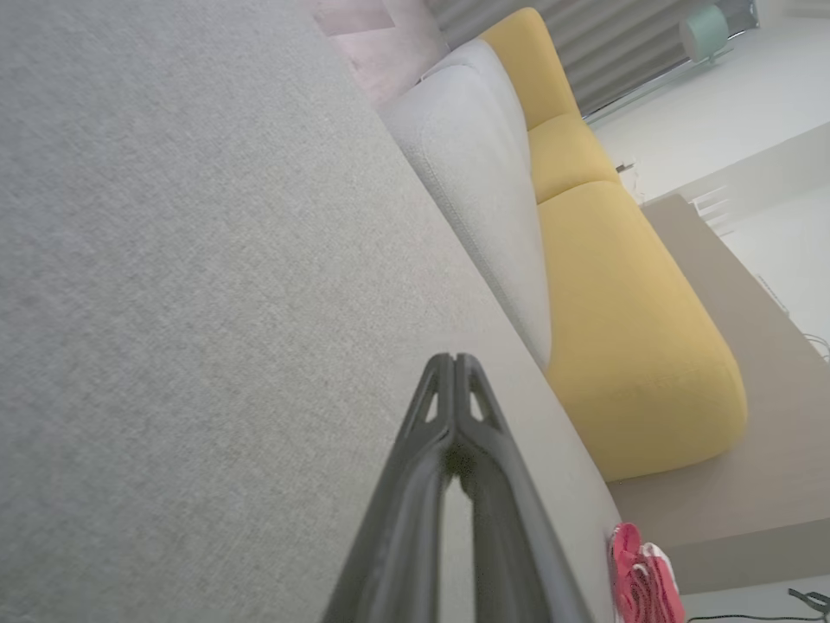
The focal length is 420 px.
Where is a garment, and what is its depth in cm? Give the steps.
Pixel: (645, 574)
Edges: (611, 583), (671, 567)
Span in the image = √((671 − 611)² + (583 − 567)²) = 62 px
True span ≈ 7.9 cm
Distance = focal length × true span ÷ span in the image = 420 × 7.9 ÷ 62 = 53.5 cm
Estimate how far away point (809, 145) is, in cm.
172.4
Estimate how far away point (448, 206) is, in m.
0.684
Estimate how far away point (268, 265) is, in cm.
21.9
